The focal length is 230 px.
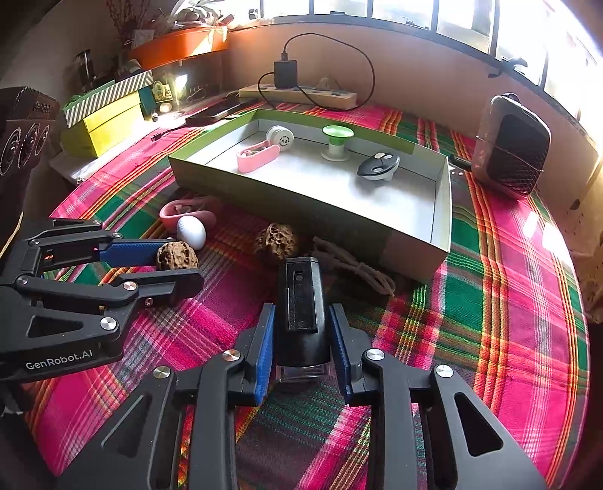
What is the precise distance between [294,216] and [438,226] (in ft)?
0.370

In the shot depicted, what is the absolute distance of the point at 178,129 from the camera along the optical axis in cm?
32.2

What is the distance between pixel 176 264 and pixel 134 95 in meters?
0.489

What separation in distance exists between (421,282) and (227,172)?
0.155 meters

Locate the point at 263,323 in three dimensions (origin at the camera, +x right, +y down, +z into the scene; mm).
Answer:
(-16, 31, 98)

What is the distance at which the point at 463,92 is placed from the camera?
0.305 meters

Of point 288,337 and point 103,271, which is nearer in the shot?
point 288,337

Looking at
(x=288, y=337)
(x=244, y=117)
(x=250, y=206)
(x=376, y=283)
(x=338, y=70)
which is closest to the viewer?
(x=288, y=337)

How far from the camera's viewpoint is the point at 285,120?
0.253 meters

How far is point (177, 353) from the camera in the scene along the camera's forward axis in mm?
110

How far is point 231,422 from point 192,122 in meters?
0.428

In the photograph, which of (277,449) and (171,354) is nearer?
(277,449)

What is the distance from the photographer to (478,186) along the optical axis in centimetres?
22.8

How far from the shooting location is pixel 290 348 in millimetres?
98

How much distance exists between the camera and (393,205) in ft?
0.616

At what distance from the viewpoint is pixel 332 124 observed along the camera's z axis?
0.231 metres

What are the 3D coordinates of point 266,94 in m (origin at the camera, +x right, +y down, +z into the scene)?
(-0.071, -0.332, 0.402)
